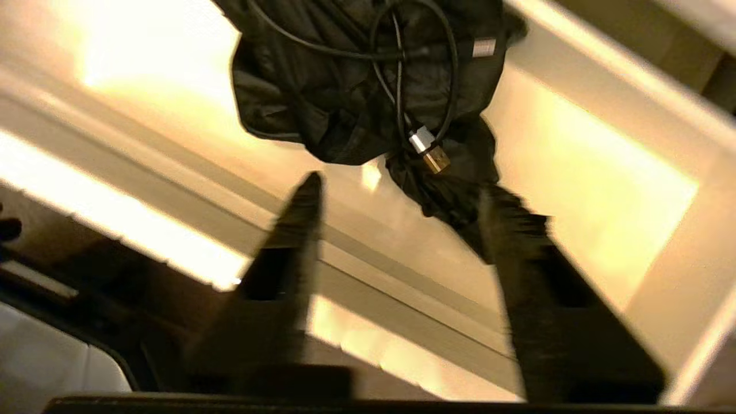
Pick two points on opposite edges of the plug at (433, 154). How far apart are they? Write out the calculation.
Physical span ≈ 2.9 cm
Opposite edges: (416, 131), (444, 169)
Apparent span = √((444 − 416)² + (169 − 131)²) = 47 px
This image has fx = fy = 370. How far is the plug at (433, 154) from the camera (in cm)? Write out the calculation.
Distance from the camera = focal length × physical span ÷ apparent span = 370 × 2.9 ÷ 47 = 22.8 cm
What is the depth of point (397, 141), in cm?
22.2
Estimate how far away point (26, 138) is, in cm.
16.6
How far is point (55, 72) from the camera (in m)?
0.26
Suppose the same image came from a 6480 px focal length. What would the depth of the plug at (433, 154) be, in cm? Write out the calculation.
Distance from the camera = focal length × physical span ÷ apparent span = 6480 × 2.9 ÷ 47 = 399.8 cm
